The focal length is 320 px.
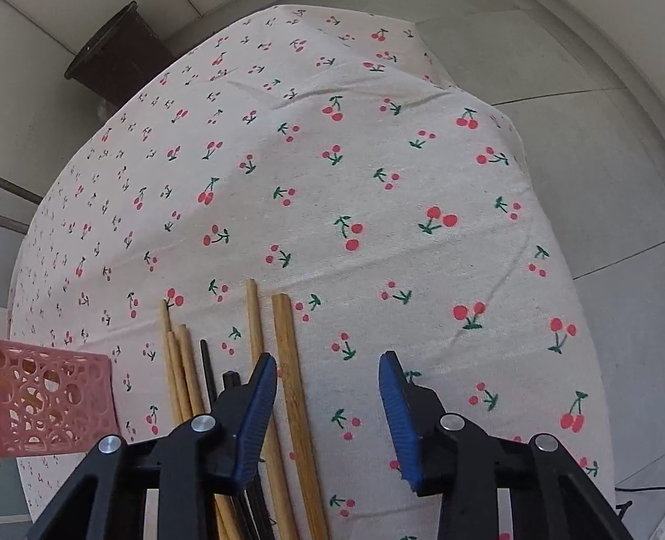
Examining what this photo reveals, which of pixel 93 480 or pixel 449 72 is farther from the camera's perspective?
pixel 449 72

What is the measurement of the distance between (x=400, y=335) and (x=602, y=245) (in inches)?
15.66

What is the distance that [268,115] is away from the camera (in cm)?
18.1

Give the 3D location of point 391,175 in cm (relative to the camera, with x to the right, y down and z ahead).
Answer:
(2.9, -4.7, 15.4)

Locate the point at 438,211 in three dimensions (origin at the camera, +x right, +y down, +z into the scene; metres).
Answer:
(0.049, -0.027, 0.141)

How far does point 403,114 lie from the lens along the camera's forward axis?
6.37 inches

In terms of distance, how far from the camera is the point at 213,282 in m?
0.168

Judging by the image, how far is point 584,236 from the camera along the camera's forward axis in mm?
338

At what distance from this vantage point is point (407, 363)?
128mm

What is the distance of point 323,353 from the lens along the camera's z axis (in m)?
0.140

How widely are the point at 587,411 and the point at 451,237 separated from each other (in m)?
0.101

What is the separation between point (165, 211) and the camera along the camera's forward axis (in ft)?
0.619

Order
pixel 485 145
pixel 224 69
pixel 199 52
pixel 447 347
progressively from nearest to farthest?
1. pixel 447 347
2. pixel 485 145
3. pixel 224 69
4. pixel 199 52

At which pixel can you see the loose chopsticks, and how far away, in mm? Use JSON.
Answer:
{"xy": [293, 382], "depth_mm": 137}

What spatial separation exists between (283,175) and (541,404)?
0.551ft

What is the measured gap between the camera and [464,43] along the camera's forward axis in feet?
1.579

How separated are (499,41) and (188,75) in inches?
23.07

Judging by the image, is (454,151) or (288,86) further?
(288,86)

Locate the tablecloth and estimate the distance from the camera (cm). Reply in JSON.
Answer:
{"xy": [335, 173], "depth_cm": 16.2}
